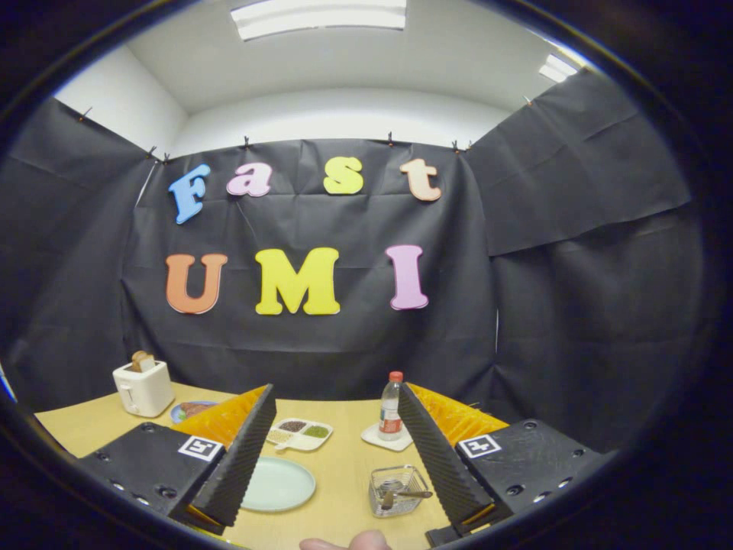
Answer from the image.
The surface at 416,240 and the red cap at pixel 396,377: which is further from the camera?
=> The surface at 416,240, by depth.
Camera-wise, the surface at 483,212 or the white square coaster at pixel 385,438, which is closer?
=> The white square coaster at pixel 385,438, I think.
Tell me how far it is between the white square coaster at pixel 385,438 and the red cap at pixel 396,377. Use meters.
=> Around 0.20 meters.
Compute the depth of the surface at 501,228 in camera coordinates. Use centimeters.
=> Estimated at 96 centimeters.
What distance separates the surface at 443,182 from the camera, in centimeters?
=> The depth is 115 centimeters.
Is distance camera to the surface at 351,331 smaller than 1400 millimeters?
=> Yes
